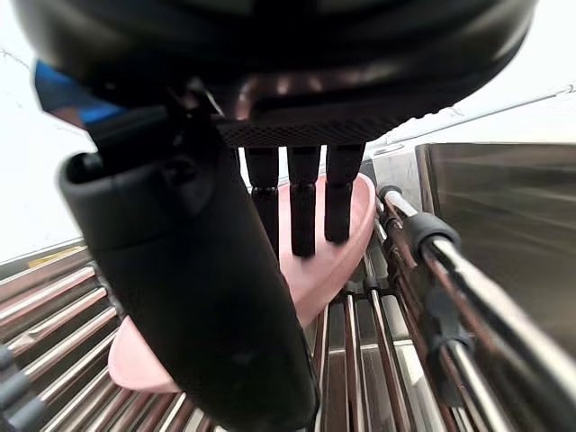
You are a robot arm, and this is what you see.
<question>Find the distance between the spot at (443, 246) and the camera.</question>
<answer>approx. 7.8 centimeters</answer>
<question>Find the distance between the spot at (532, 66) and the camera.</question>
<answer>approx. 31.8 centimeters</answer>
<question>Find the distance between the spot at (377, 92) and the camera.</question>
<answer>approx. 5.3 centimeters</answer>
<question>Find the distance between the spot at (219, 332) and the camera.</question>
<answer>approx. 6.0 centimeters</answer>
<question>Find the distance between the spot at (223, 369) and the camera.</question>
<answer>approx. 6.5 centimeters</answer>
